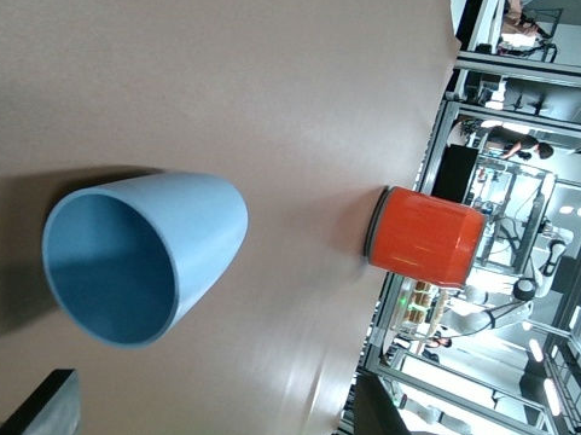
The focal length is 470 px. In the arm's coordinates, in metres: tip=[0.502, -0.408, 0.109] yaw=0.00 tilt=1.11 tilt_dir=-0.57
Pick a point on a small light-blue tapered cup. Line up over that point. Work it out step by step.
Small light-blue tapered cup: at (134, 248)
Where the gripper would land: (2, 289)
Error right in the picture ≈ 0.077 m
Error up in the picture ≈ -0.025 m (measured parallel to the ground, though from here the point appears above the landing spot)
Picture right, in the arm's axes = (cos(yaw), sin(yaw)) = (cos(0.00), sin(0.00)) = (1.000, 0.000)
Picture up, in the arm's axes = (-sin(yaw), cos(yaw)) = (0.000, 1.000)
Move = error right × picture right + error up × picture up = 0.077 × (1.000, 0.000) + (-0.025) × (0.000, 1.000) = (0.077, -0.025) m
New position = tip + move = (0.502, -0.408) + (0.077, -0.025) = (0.579, -0.433) m
Distance to move = √(0.077² + (-0.025)²) = 0.081 m
Already lined up (within 0.02 m)? 0.081 ≥ 0.02, so no
